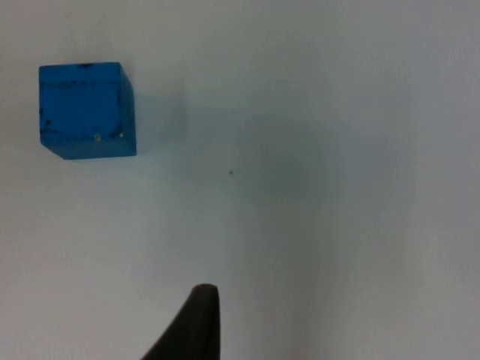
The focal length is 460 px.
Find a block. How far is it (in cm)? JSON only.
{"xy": [86, 110], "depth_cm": 28.4}
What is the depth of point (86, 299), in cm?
31.5
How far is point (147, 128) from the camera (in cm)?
33.5
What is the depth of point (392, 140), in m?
0.344
